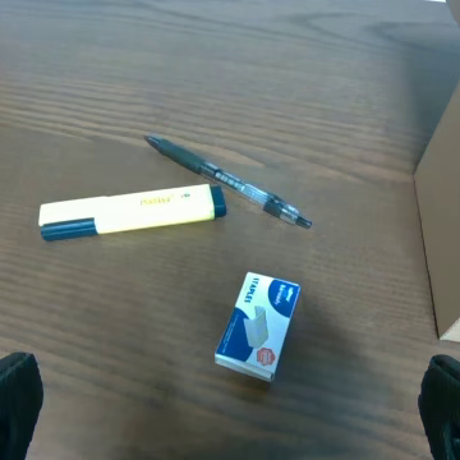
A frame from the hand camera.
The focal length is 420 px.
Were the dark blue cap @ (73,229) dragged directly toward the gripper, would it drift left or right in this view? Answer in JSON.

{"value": "right"}

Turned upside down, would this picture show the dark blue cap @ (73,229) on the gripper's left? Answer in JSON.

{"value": "no"}

